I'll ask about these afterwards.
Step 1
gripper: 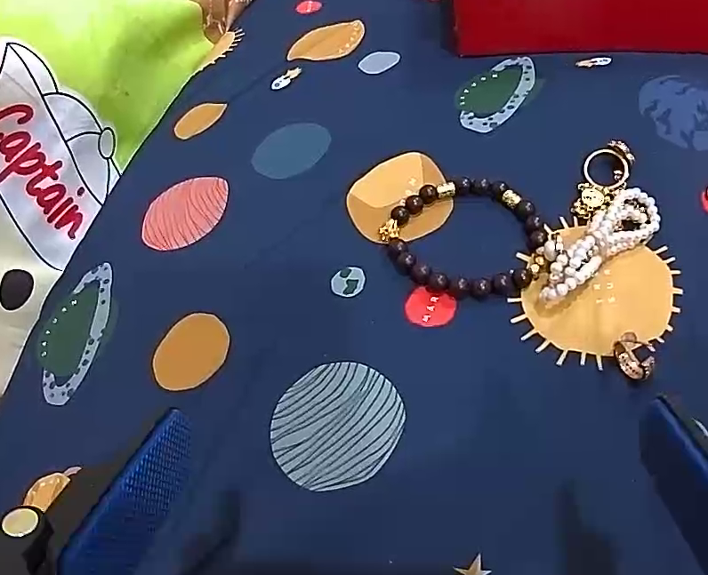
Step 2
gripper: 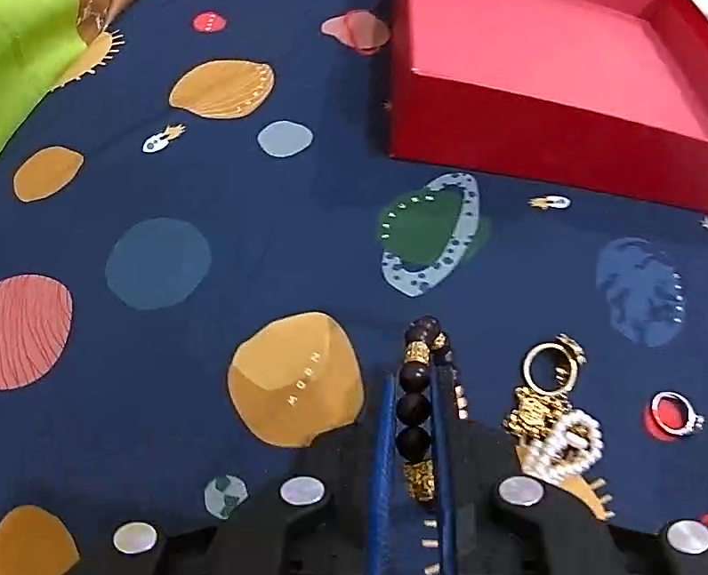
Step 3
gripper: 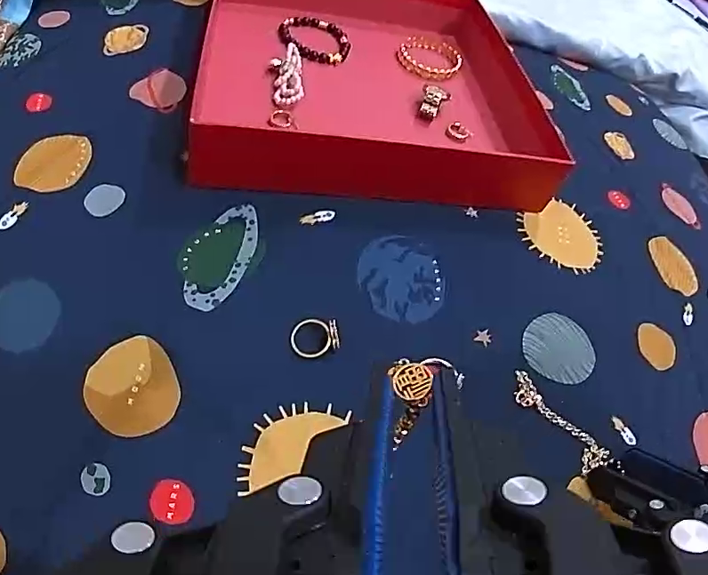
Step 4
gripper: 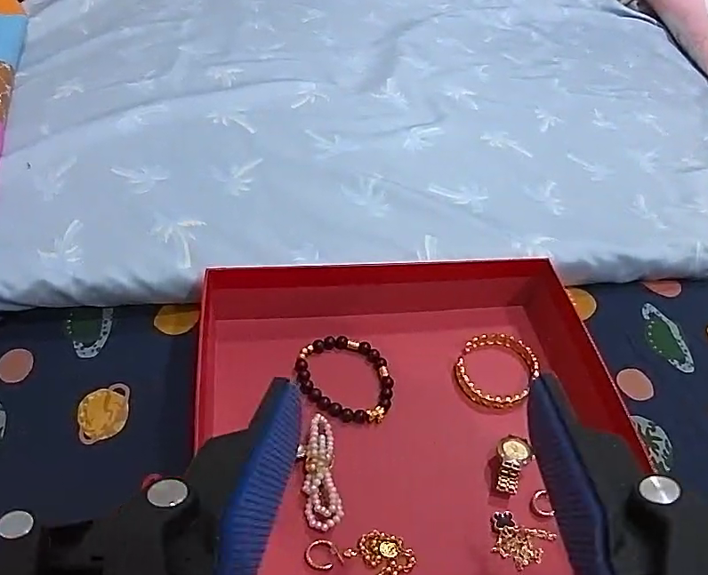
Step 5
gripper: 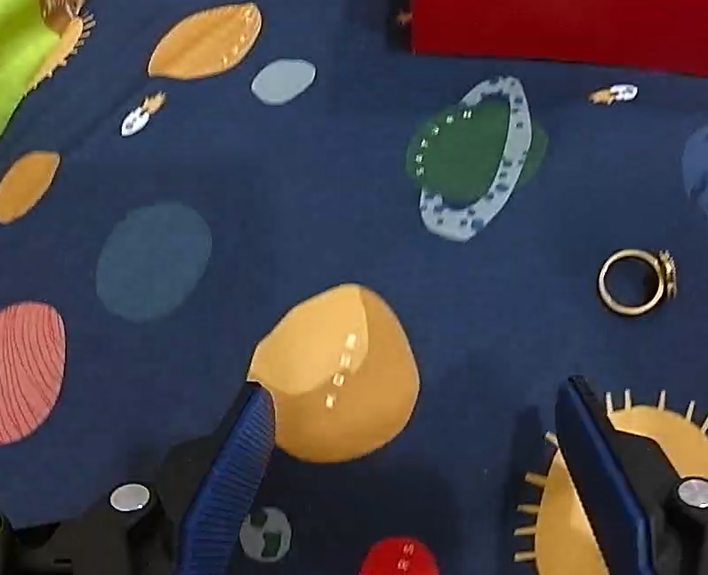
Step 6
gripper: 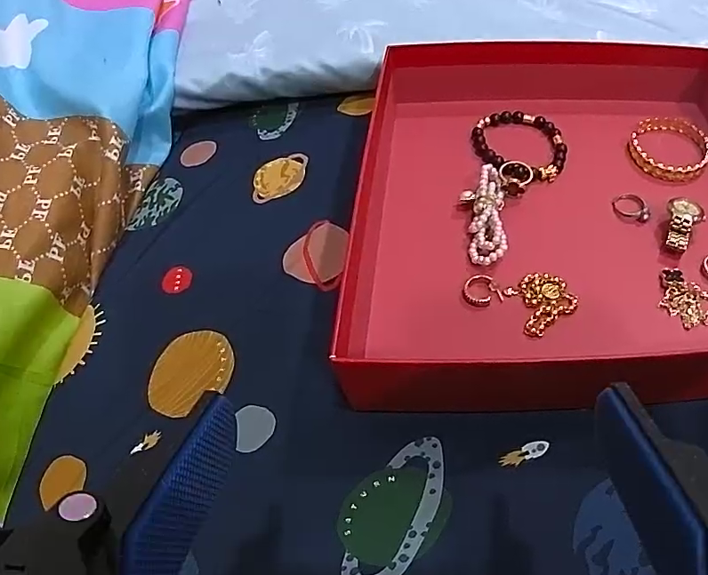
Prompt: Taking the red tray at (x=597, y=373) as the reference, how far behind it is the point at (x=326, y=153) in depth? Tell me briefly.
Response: 16.7cm more distance.

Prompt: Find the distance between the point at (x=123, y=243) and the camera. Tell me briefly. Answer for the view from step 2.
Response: Close to 20.1cm.

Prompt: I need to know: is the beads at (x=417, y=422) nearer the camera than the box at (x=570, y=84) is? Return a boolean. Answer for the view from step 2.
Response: true

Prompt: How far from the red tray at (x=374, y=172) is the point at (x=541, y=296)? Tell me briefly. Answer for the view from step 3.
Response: Estimated: 12.7cm.

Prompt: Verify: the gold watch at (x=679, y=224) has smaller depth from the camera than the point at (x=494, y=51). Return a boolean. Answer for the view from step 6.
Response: true

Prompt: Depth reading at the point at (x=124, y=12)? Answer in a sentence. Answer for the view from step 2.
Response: The depth is 29.2cm.

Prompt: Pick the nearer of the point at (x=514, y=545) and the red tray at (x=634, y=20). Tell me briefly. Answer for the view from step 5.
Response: The point at (x=514, y=545), I think.

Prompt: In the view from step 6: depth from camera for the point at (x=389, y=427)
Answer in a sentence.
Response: I'd estimate 23.9cm.

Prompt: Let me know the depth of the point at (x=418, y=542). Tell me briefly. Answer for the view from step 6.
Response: Looks like 20.5cm.

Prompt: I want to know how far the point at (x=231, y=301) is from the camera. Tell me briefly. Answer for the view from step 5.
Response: Around 15.7cm.

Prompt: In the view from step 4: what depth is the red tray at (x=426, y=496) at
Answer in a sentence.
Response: I'd say 29.8cm.

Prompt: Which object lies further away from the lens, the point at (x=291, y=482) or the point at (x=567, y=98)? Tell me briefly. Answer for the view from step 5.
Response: Probably the point at (x=567, y=98).

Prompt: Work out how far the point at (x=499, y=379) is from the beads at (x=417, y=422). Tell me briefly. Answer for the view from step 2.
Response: Just about 7.9cm.

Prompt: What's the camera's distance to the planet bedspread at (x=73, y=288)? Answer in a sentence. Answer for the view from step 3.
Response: I'd estimate 25.3cm.

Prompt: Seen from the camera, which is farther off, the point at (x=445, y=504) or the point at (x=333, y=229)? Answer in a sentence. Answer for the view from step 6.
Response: The point at (x=333, y=229) lies farther out.

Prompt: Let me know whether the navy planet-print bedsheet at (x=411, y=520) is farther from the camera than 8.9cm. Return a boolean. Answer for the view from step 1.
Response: true

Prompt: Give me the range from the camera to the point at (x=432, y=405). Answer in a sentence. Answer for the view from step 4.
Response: Its depth is about 34.3cm.

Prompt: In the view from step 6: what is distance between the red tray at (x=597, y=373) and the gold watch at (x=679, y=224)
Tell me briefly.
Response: Roughly 12.3cm in a straight line.

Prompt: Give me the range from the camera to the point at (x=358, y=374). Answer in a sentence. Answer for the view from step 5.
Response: Its depth is about 14.5cm.

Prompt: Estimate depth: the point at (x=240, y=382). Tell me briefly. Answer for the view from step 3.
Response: 25.0cm.

